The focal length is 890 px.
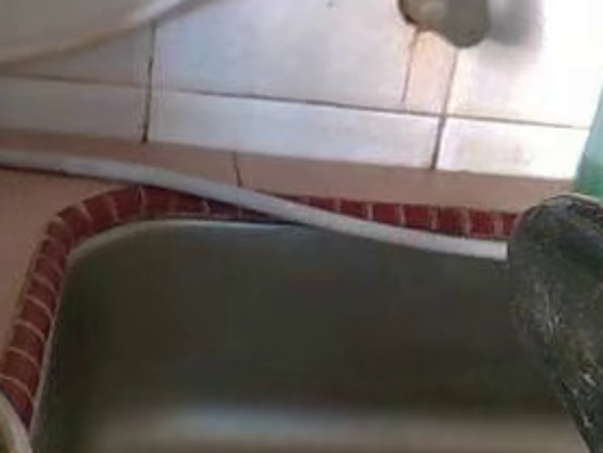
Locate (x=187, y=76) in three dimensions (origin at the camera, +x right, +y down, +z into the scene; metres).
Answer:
(-0.073, -0.095, 0.543)

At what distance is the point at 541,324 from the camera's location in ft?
0.338

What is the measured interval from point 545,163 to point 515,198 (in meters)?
0.053

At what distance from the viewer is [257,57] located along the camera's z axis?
54.6cm

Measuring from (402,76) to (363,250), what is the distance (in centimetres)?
13.2

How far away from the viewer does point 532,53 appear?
0.577 m

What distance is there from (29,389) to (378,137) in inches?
12.76

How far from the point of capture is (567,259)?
0.096m

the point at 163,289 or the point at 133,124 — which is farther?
the point at 133,124

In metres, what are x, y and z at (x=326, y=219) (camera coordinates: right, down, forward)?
(0.012, -0.004, 0.497)

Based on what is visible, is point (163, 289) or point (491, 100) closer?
point (163, 289)

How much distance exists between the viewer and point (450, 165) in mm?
599

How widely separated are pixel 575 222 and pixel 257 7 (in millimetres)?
460

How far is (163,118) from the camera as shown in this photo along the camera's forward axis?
1.810 ft

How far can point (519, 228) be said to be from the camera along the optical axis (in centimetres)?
10.8

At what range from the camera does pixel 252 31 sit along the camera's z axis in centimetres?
53.9

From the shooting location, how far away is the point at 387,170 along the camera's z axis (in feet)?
1.906

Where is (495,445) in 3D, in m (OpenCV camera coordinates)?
(0.118, 0.135, 0.569)

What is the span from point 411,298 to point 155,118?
194 millimetres

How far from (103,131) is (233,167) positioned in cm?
8.8
